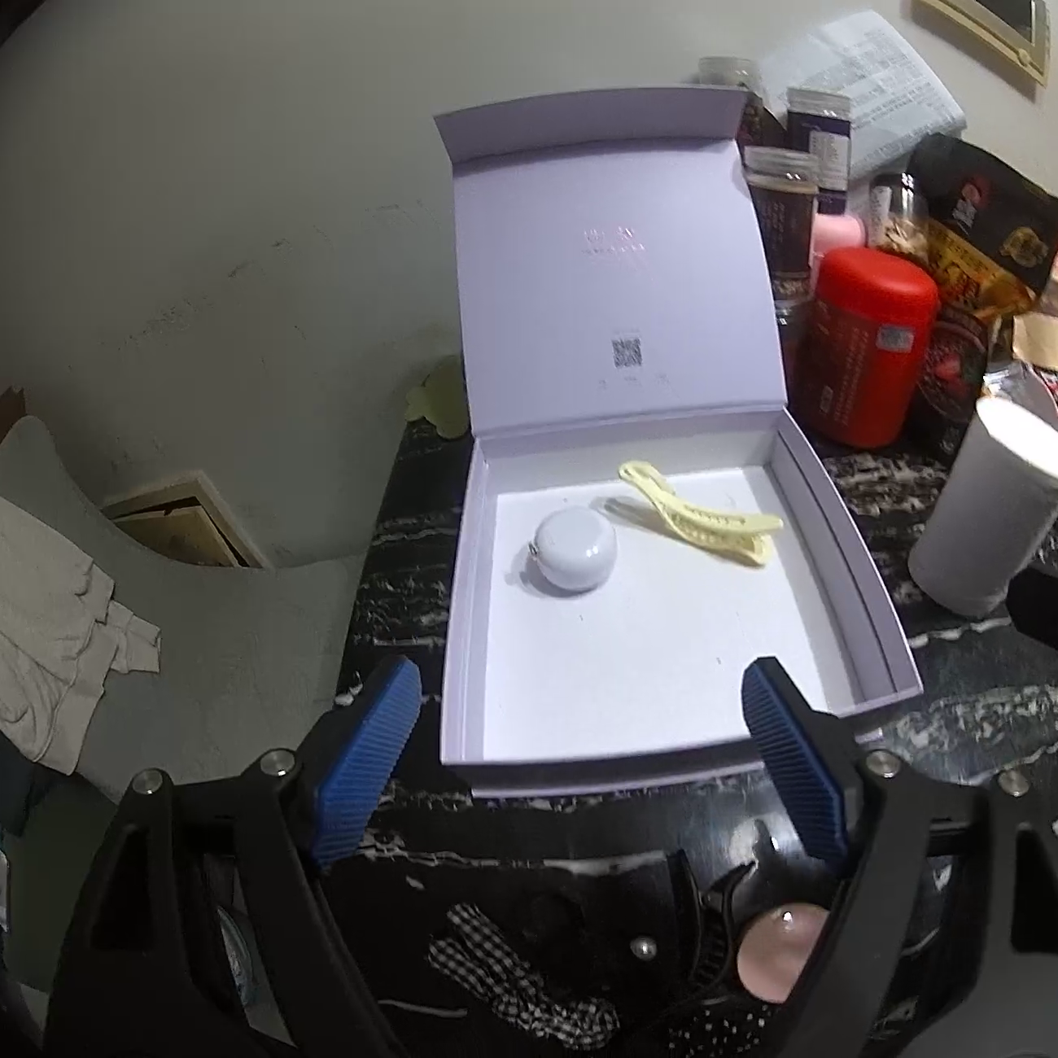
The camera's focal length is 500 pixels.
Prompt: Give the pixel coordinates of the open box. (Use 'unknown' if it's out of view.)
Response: (860, 562)

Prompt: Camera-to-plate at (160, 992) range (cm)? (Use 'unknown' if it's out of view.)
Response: unknown

